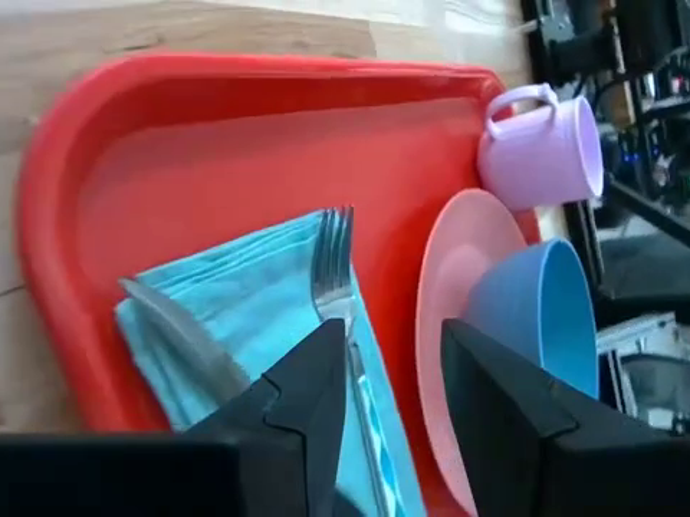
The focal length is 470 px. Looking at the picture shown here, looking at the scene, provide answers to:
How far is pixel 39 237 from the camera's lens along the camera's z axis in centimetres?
13.4

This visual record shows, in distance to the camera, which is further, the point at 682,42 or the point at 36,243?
the point at 682,42

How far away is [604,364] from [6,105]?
0.776m

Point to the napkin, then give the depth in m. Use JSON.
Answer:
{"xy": [239, 287], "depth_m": 0.201}

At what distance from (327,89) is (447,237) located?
14.8cm

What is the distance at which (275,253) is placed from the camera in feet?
0.723

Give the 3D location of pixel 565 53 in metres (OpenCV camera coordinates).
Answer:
(0.287, -0.266, 0.594)

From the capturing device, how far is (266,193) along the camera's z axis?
227 mm

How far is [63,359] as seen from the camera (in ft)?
0.459

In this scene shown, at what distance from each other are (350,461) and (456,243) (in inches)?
7.35

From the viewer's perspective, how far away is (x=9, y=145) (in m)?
0.149

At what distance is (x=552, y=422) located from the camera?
0.062m

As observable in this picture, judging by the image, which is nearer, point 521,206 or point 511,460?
point 511,460

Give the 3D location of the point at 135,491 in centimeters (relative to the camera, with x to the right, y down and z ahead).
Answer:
(-1.6, 1.8, 3.6)

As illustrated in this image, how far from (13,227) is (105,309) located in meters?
0.038

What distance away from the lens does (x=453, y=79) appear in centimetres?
37.5

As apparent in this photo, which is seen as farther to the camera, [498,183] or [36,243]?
[498,183]

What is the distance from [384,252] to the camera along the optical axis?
298 millimetres
